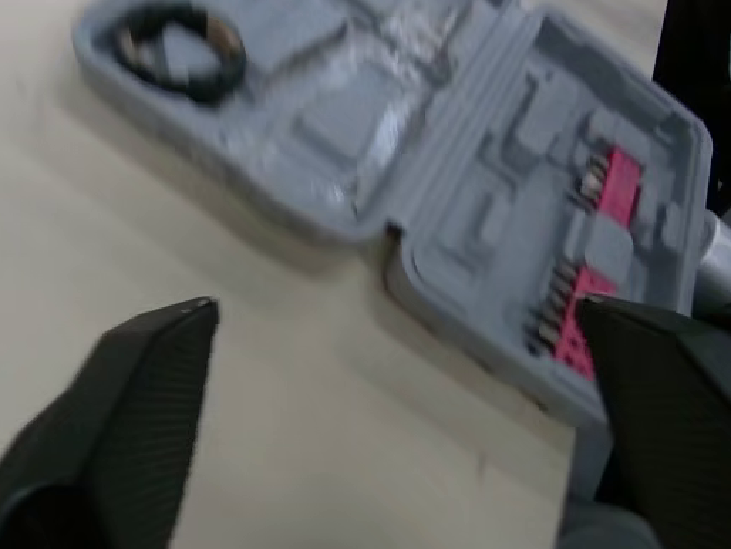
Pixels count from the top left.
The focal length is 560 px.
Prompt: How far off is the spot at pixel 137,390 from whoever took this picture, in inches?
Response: 2.7 in

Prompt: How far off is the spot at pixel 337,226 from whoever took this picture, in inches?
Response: 7.1 in

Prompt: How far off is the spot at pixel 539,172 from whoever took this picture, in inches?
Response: 9.4 in

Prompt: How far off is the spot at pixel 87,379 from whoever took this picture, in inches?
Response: 2.6 in

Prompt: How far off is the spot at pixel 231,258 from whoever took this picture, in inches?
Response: 7.1 in

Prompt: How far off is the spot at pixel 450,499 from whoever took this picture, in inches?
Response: 6.9 in

